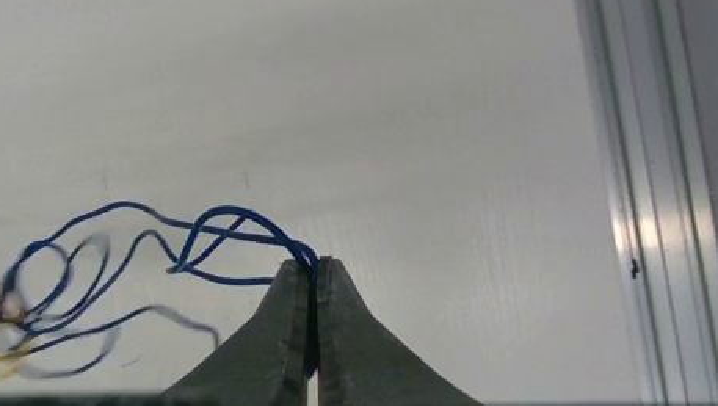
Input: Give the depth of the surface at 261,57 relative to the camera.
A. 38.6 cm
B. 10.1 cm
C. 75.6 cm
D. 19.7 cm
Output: A.
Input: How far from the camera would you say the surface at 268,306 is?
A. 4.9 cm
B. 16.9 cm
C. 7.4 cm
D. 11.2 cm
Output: D.
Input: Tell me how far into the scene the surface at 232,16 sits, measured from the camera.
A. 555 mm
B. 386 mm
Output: B.
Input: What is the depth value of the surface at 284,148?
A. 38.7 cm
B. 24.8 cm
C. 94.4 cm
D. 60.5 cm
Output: A.
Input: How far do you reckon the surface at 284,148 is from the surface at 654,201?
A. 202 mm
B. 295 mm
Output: A.
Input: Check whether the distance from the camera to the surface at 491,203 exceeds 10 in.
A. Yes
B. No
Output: A.
